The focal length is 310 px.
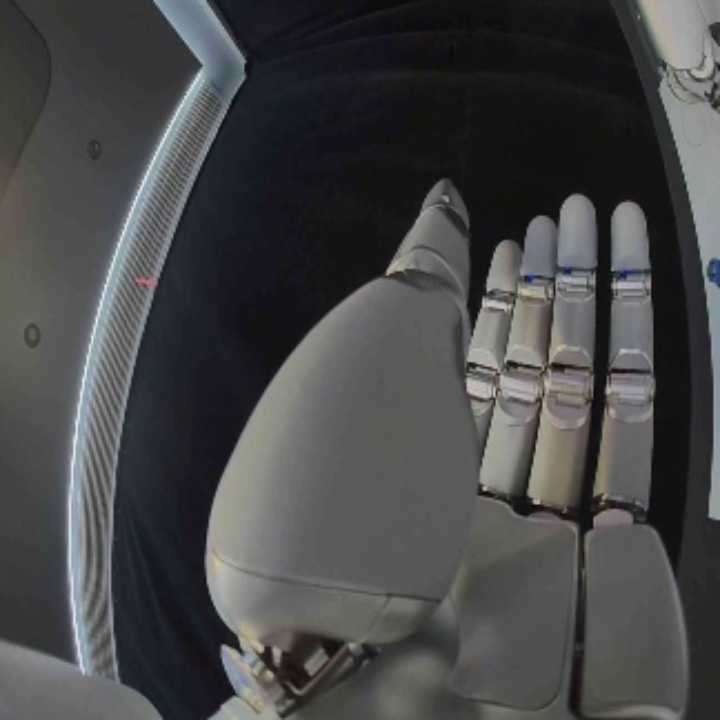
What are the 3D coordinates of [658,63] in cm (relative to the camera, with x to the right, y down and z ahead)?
(33.3, -27.0, 16.0)

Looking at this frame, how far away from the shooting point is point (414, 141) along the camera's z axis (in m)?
0.709

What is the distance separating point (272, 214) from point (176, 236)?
618 millimetres

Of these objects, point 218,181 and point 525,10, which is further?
point 218,181

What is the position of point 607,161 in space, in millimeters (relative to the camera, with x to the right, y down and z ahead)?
(542, -350, 461)

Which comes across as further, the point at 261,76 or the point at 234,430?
the point at 261,76

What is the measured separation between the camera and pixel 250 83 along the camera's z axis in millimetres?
1295

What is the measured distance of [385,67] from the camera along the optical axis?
837 mm

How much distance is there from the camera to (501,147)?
1.937 ft

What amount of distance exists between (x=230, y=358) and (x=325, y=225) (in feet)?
1.322

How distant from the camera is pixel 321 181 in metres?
0.830

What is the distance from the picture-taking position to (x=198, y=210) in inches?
45.14

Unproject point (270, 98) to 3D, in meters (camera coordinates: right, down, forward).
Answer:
(-0.439, -0.896, 1.126)

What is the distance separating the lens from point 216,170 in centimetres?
116.7

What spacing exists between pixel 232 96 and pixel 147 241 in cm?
74.9

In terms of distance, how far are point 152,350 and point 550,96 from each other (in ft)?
4.935

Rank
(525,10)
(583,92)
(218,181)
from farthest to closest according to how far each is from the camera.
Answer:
(218,181)
(525,10)
(583,92)

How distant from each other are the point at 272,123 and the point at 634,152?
4.034 feet

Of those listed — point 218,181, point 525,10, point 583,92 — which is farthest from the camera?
point 218,181

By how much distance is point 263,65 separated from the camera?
4.234 feet

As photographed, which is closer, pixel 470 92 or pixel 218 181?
pixel 470 92

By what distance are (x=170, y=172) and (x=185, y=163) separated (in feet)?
0.274

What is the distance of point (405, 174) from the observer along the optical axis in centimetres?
69.7
